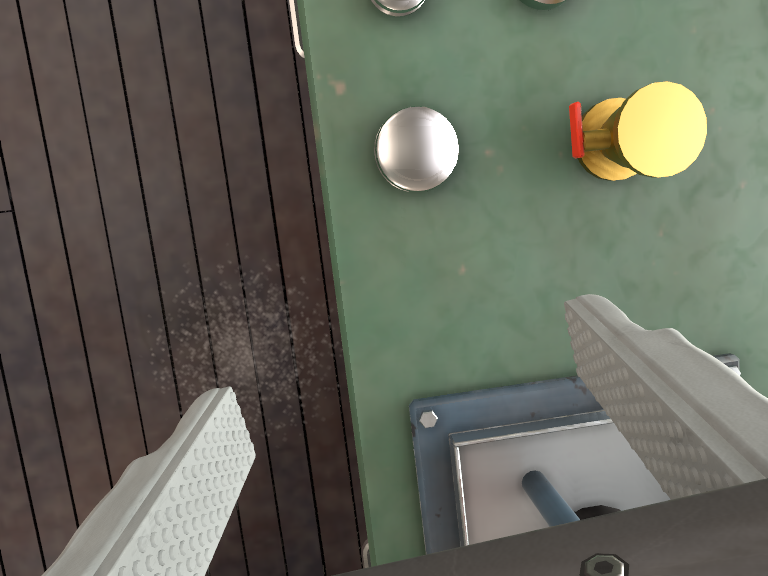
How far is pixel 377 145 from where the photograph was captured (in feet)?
1.631

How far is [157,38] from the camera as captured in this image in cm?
127.8

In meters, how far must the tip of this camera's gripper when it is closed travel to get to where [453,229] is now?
0.360

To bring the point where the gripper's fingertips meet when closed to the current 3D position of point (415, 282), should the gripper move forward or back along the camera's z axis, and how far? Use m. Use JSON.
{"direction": "forward", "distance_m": 0.350}

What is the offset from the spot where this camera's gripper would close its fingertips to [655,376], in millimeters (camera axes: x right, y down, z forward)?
(46, -10, -63)

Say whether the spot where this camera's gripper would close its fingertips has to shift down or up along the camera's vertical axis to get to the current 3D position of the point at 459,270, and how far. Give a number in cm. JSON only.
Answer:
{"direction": "up", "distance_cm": 4.2}

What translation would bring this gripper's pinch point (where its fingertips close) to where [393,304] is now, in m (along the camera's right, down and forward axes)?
(0.002, -0.013, 0.351)

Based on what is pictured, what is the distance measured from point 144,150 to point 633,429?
1.334 meters

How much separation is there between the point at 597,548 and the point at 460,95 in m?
0.489

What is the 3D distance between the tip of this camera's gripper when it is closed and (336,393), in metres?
1.257

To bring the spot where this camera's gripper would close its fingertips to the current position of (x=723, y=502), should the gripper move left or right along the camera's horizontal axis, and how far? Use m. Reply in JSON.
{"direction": "right", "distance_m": 0.030}

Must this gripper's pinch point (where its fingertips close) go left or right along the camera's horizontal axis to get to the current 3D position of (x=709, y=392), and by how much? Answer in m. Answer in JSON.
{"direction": "right", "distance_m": 0.050}

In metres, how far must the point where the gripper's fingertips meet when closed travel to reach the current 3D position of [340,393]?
1.258

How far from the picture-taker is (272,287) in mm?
1369

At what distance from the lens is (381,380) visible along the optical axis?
543 mm

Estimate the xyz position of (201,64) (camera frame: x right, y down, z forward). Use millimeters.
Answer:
(-377, -461, 1293)

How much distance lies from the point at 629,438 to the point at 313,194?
126.8 centimetres

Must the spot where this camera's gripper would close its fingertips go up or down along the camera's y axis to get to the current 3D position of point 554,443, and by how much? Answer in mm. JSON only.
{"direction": "down", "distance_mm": 108}

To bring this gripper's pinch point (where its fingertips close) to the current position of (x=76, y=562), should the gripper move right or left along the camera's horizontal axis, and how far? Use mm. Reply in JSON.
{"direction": "left", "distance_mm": 60}

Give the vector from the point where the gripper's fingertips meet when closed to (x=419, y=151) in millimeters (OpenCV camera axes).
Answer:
(22, -136, 316)
